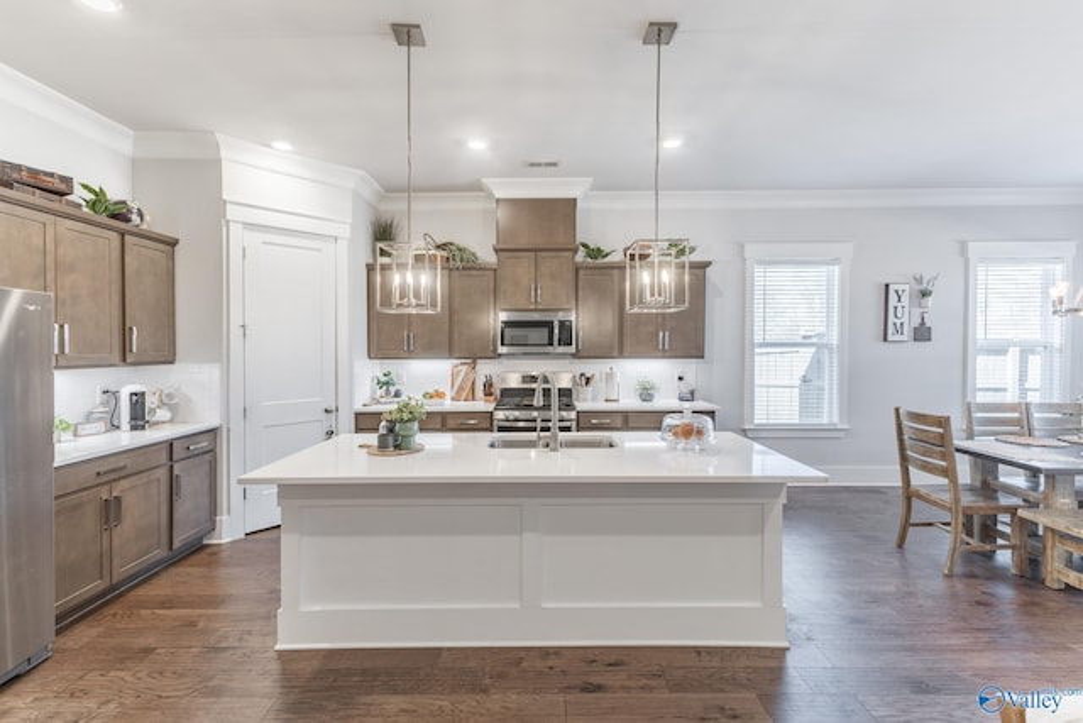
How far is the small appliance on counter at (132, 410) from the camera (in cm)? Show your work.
Edge pixels: (132, 384), (132, 430)
Physical size ≈ 30.5 cm
Apparent size = 430 - 384 = 46 px
Focal length ≈ 570 px
Distance from the camera = focal length · physical size / apparent size = 570 · 30.5 / 46 = 377.9 cm
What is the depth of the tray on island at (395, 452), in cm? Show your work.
Edge pixels: (359, 448), (425, 447)
Physical size ≈ 33.3 cm
Apparent size = √((425 - 359)² + (448 - 447)²) = 66 px
Distance from the camera = focal length · physical size / apparent size = 570 · 33.3 / 66 = 287.6 cm
